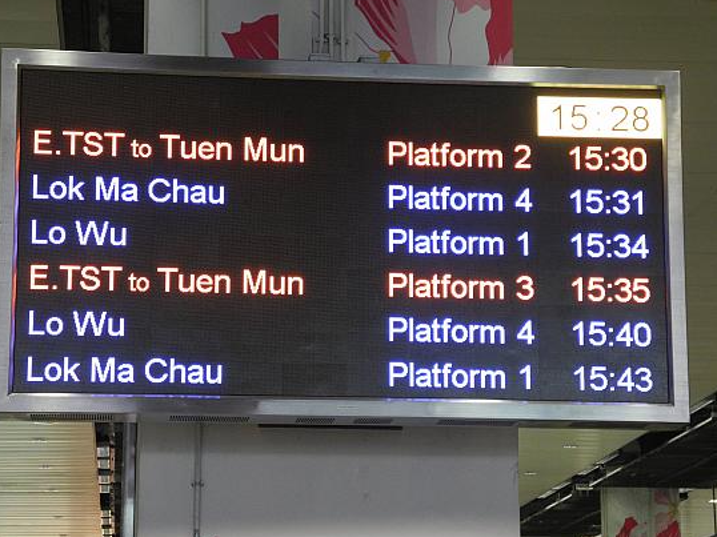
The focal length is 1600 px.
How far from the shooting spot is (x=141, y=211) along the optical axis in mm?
4525

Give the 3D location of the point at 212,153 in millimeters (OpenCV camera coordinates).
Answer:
(-421, -331, 4634)

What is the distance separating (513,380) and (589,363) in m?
0.23

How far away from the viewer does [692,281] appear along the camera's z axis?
44.1 ft

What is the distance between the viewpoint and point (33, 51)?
15.3 ft

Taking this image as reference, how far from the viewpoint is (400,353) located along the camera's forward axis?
4.49 meters

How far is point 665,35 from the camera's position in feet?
27.9

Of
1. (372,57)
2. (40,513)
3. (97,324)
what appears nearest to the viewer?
(97,324)

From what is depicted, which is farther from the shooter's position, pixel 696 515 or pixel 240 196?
pixel 696 515

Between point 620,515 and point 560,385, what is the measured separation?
21.5 metres

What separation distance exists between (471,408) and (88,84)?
144cm

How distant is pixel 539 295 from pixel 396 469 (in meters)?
0.87

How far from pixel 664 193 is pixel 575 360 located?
0.59 m

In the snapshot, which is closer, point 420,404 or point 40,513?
point 420,404

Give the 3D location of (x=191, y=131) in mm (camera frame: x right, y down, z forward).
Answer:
(-483, -397, 4642)

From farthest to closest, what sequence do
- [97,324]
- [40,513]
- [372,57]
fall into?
[40,513] → [372,57] → [97,324]

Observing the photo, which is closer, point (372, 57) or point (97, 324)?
point (97, 324)

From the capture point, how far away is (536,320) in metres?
4.56

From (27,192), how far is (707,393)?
14.2m

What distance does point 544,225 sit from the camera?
4661mm

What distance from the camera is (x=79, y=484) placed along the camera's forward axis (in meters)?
23.5

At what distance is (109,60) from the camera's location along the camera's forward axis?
184 inches

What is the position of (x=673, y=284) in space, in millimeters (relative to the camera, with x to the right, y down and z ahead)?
(907, 46, 4615)
